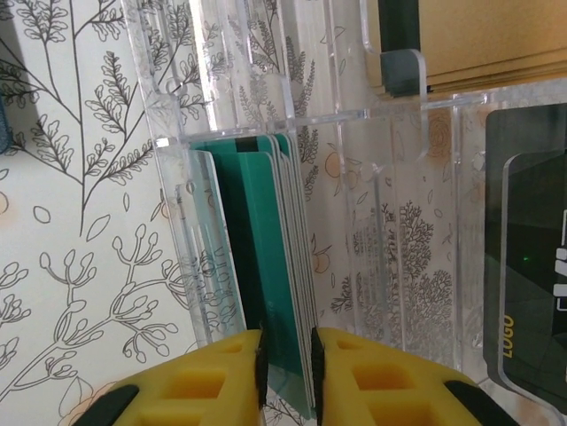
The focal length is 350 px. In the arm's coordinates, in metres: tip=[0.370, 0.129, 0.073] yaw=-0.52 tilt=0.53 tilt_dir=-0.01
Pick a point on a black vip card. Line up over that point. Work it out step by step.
Black vip card: pixel (526, 160)
Going straight down, the gripper lands at: (269, 322)
Offset right in the picture ≈ 0.064 m
Offset up in the picture ≈ 0.048 m
Picture right, in the arm's axes = (cos(yaw), sin(yaw)) = (cos(-0.52), sin(-0.52)) = (0.868, -0.497)
Picture up, in the arm's axes = (-sin(yaw), cos(yaw)) = (0.497, 0.868)
Move = offset right × picture right + offset up × picture up = 0.064 × (0.868, -0.497) + 0.048 × (0.497, 0.868) = (0.079, 0.010) m
Goal = tip + move = (0.370, 0.129) + (0.079, 0.010) = (0.449, 0.139) m
Distance to move = √(0.079² + 0.010²) = 0.080 m
Lined up before the move (within 0.02 m)? 0.080 ≥ 0.02, so no
